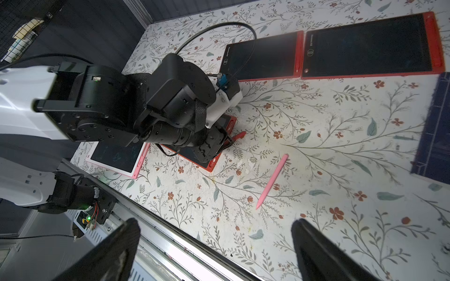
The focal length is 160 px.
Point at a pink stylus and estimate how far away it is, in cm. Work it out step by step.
Pixel: (272, 179)
Edge pixels: (256, 209), (287, 153)
Size in the image = sqrt((287 - 256)**2 + (209 - 153)**2) = 64 px
True size ~ 12.1 cm
Distance = focal length * true size / size in the image = 160 * 12.1 / 64 = 30.2 cm
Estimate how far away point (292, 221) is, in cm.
27.9
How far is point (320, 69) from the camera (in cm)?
35.6
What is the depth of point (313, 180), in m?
0.289
